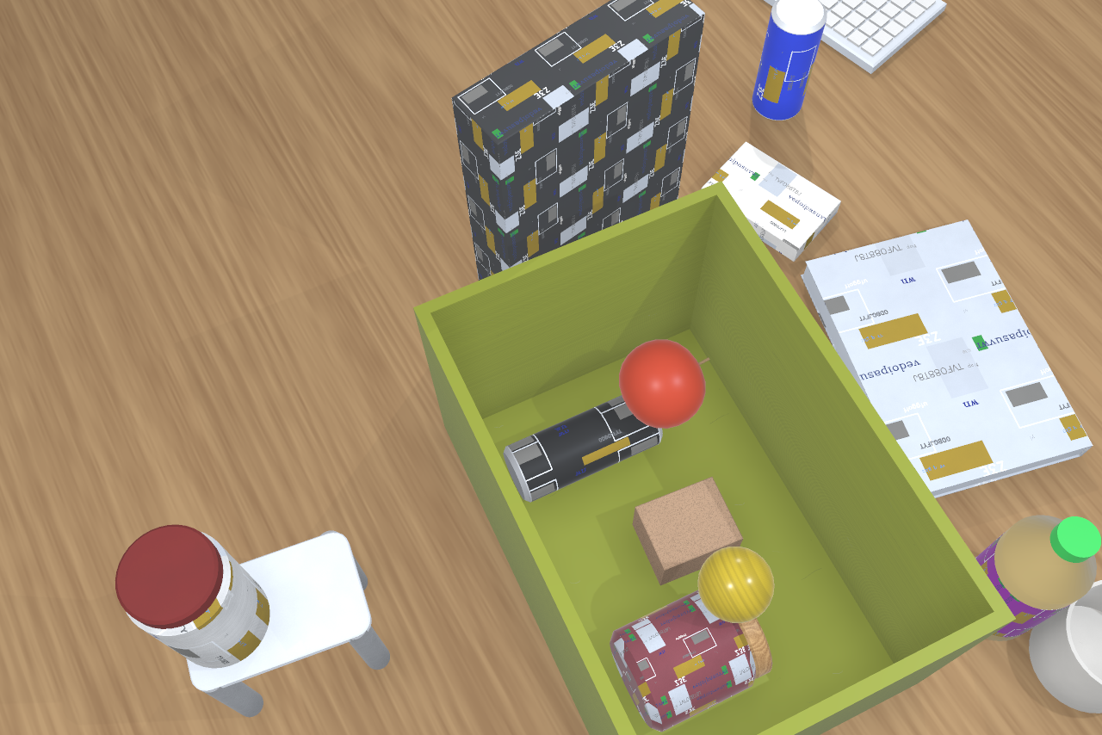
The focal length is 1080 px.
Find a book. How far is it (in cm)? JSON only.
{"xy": [944, 357], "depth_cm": 99.0}
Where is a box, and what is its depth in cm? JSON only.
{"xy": [684, 529], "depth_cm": 89.5}
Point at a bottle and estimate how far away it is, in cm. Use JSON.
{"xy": [1041, 568], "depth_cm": 78.2}
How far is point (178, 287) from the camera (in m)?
1.068
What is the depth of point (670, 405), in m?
0.876
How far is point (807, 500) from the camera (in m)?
0.925
